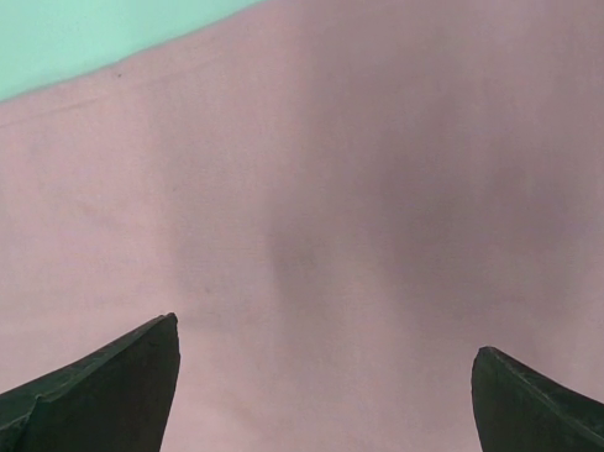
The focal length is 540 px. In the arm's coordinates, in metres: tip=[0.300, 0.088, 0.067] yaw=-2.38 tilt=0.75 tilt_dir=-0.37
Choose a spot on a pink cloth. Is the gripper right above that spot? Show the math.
Pink cloth: pixel (393, 180)
Going straight down, the gripper lands at: (375, 310)
Error right in the picture ≈ 0.006 m
Error up in the picture ≈ 0.047 m
Picture right, in the arm's axes = (cos(yaw), sin(yaw)) = (cos(-2.38), sin(-2.38)) = (-0.724, -0.690)
Picture up, in the arm's axes = (-sin(yaw), cos(yaw)) = (0.690, -0.724)
Move = error right * picture right + error up * picture up = 0.006 * (-0.724, -0.690) + 0.047 * (0.690, -0.724) = (0.028, -0.038) m
Target = tip + move = (0.300, 0.088) + (0.028, -0.038) = (0.328, 0.050) m
Length of the move = sqrt(0.028^2 + (-0.038)^2) = 0.047 m
Lined up (within 0.02 m)? 0.047 >= 0.02, so no
